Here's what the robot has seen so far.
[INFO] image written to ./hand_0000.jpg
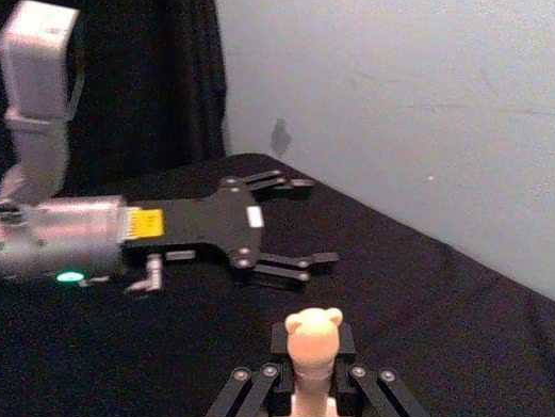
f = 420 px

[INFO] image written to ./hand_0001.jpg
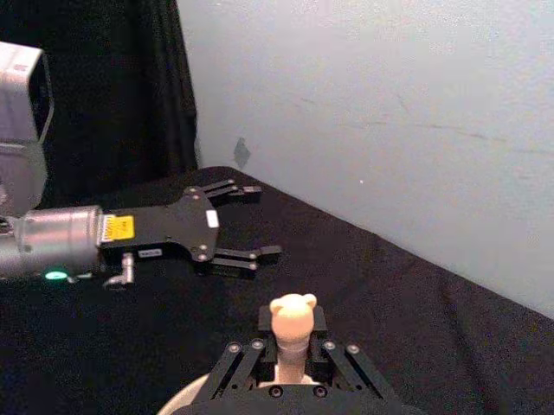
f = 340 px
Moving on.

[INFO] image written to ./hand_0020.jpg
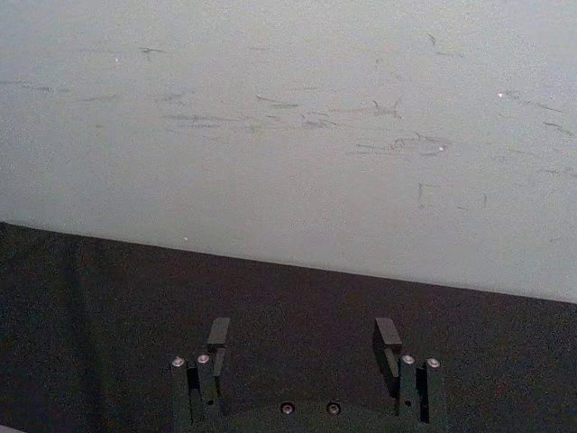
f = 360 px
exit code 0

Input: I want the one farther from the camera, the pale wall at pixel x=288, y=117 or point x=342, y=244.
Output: Point x=342, y=244
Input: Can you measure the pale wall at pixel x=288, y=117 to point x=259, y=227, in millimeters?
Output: 129 mm
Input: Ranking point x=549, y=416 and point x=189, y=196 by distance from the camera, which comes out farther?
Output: Point x=189, y=196
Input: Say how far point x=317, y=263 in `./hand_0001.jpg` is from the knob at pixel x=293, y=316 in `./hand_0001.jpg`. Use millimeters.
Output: 336 mm
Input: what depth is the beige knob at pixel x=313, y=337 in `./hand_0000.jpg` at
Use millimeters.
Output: 133 mm
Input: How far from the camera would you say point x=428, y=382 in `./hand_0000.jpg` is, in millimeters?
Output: 334 mm
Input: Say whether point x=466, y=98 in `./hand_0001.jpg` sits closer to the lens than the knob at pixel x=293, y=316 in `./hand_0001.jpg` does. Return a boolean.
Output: False
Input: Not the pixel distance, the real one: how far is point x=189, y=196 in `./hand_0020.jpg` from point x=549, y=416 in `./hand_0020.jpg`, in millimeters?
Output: 377 mm
